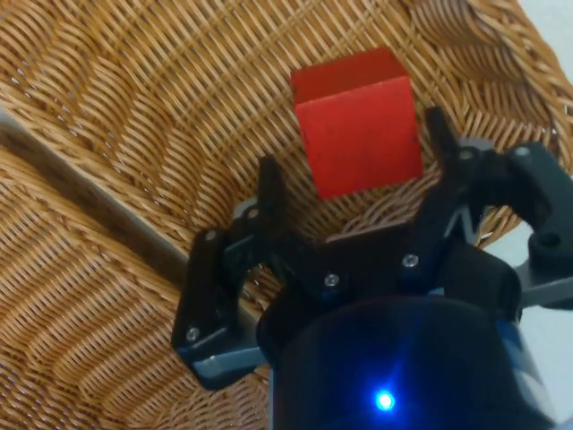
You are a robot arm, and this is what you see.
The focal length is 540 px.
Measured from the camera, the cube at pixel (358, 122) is 0.235 m away.
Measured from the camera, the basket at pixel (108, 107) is 0.266 m away.
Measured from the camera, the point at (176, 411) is 0.431 m away.
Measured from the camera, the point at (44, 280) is 0.364 m away.
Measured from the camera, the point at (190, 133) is 0.300 m away.
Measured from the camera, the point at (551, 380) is 0.437 m away.
